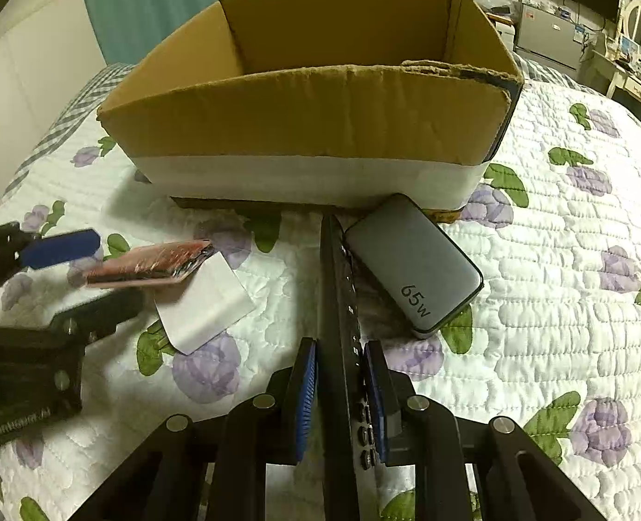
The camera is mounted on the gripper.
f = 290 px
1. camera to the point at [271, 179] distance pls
15 centimetres
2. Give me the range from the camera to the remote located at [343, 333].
10 centimetres
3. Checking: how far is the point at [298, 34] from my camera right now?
21 centimetres
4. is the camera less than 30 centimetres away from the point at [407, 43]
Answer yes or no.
Yes
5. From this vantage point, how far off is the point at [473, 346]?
13 centimetres
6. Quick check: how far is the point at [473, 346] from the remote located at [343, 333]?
8 centimetres
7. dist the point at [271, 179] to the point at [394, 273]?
8 centimetres
